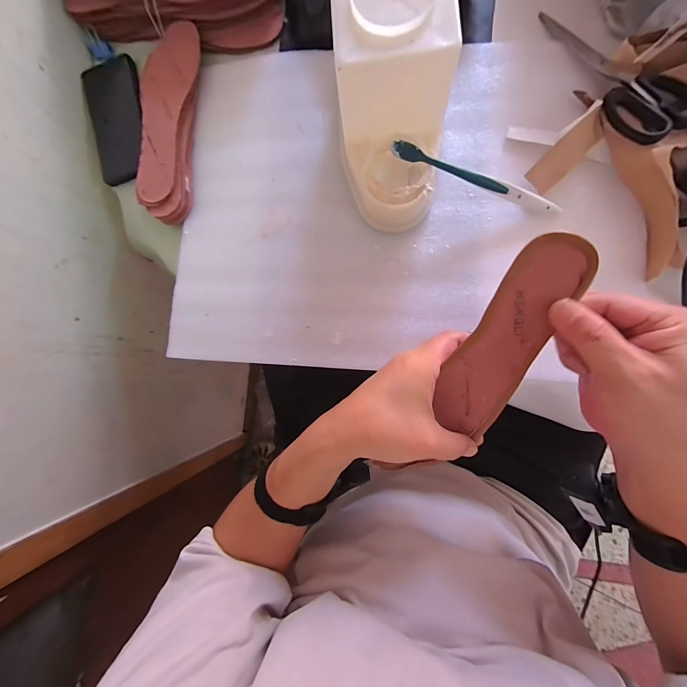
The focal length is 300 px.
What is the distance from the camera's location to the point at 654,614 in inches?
10.93

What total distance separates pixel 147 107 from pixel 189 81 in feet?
0.201

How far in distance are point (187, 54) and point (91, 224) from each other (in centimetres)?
26.5

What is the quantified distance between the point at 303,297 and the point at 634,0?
44.3cm

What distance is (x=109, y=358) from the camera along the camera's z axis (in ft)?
1.647

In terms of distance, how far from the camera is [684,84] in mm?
291

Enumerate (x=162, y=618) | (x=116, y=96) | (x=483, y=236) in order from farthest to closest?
(x=116, y=96)
(x=483, y=236)
(x=162, y=618)

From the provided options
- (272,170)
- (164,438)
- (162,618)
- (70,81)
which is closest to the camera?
(162,618)

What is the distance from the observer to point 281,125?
35.7 cm

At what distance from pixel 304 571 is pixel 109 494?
1.337ft

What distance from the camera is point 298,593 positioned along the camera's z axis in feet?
1.042

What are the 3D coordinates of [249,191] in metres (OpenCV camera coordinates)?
(-0.110, -0.179, 0.358)

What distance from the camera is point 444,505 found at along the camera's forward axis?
0.345m

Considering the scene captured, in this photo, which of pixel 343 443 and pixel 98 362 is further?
pixel 98 362

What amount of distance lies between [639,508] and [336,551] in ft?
0.918

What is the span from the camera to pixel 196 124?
377 millimetres

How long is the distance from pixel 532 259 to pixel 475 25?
363mm

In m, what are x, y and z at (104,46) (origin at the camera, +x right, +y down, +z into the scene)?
(-0.331, -0.412, 0.420)

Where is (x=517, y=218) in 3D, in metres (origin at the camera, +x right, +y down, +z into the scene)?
(0.183, -0.131, 0.319)

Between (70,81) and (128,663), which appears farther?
(70,81)

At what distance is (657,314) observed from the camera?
0.193 meters

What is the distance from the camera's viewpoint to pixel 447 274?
1.064 ft
